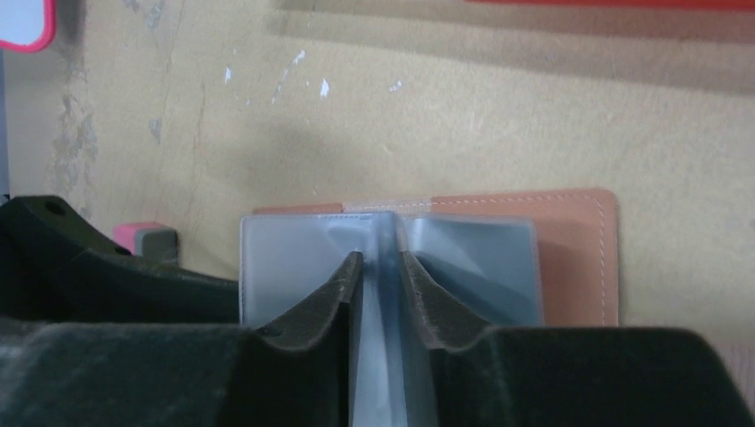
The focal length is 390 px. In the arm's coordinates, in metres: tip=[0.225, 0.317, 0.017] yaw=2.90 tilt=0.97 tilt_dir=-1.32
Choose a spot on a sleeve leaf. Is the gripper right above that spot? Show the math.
Sleeve leaf: at (383, 227)
Where the gripper would land: (384, 258)
Error right in the picture ~ -0.002 m
Error up in the picture ~ 0.012 m
Picture right, in the arm's axes = (cos(yaw), sin(yaw)) = (cos(2.90), sin(2.90)) = (-0.971, 0.239)
Picture up, in the arm's axes = (-sin(yaw), cos(yaw)) = (-0.239, -0.971)
Move = error right * picture right + error up * picture up = -0.002 * (-0.971, 0.239) + 0.012 * (-0.239, -0.971) = (-0.001, -0.012) m
New position = tip + move = (0.225, 0.317) + (-0.001, -0.012) = (0.224, 0.305) m
Distance to move = sqrt((-0.001)**2 + (-0.012)**2) = 0.012 m
Lined up (within 0.02 m)? 0.012 < 0.02, so yes
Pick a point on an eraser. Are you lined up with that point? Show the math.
Eraser: at (142, 238)
Where the gripper would land: (384, 258)
Error right in the picture ~ -0.175 m
Error up in the picture ~ -0.003 m
Picture right, in the arm's axes = (cos(yaw), sin(yaw)) = (cos(2.90), sin(2.90)) = (-0.971, 0.239)
Picture up, in the arm's axes = (-sin(yaw), cos(yaw)) = (-0.239, -0.971)
Move = error right * picture right + error up * picture up = -0.175 * (-0.971, 0.239) + (-0.003) * (-0.239, -0.971) = (0.171, -0.039) m
New position = tip + move = (0.225, 0.317) + (0.171, -0.039) = (0.396, 0.278) m
Distance to move = sqrt(0.171**2 + (-0.039)**2) = 0.175 m
Lined up (within 0.02 m)? 0.175 >= 0.02, so no
